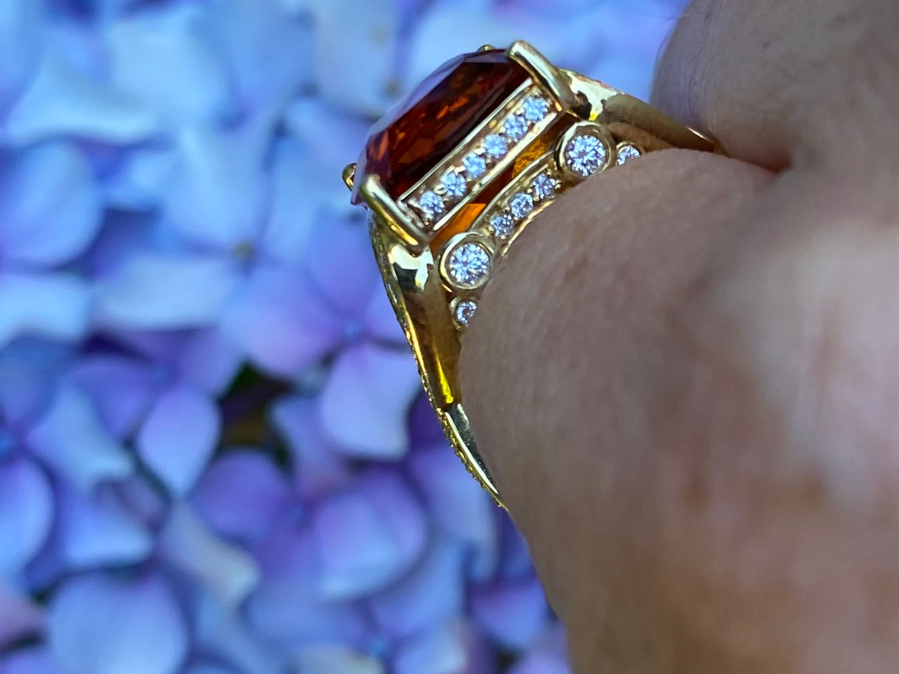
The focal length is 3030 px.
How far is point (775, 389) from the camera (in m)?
0.094
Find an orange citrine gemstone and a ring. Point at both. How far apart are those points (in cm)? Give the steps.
Orange citrine gemstone: at (440, 115), depth ≈ 11.7 cm
Ring: at (487, 190), depth ≈ 11.5 cm
Difference in the image plane ≈ 0.4 cm
Depth difference = 11.7 − 11.5 = 0.2 cm
Straight-line distance = √(difference in the image plane² + depth difference²) = √(0.4² + 0.2²) = 0.4 cm
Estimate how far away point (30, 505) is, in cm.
14.7
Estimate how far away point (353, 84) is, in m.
0.154
